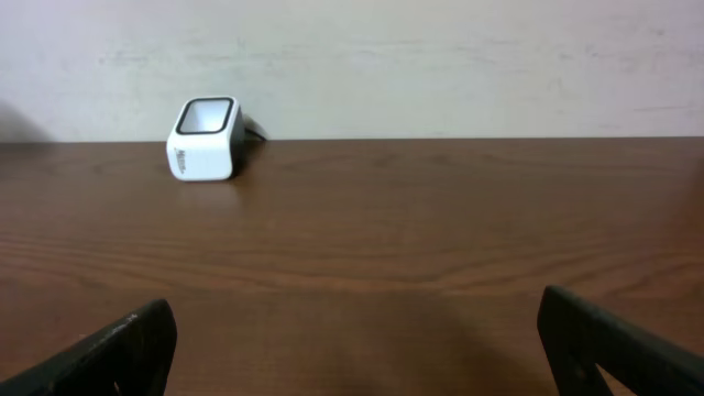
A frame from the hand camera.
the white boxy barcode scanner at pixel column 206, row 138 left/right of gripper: Left
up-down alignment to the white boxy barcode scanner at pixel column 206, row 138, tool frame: 5.5 centimeters down
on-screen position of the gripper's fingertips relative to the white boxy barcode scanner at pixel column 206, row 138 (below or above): Below
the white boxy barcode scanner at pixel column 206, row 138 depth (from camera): 47.5 centimeters
